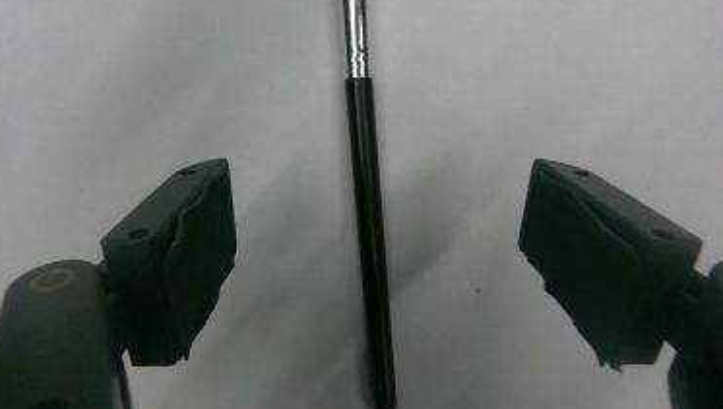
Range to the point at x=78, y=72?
11.6 cm

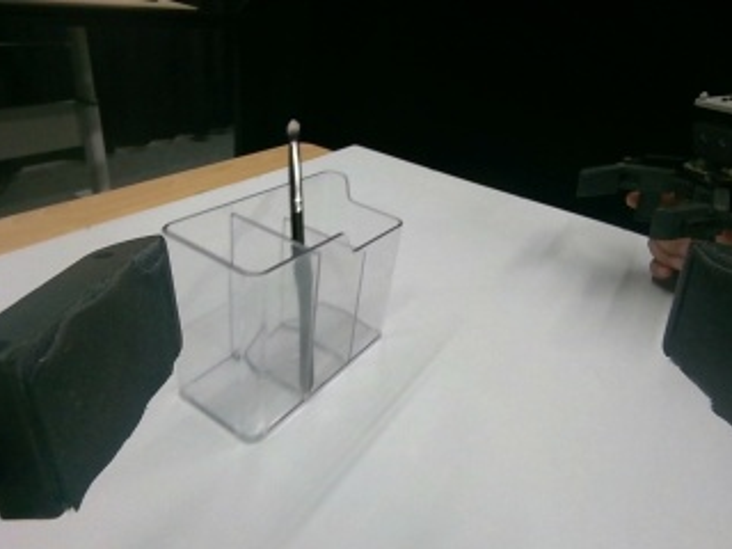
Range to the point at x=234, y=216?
25.6 cm

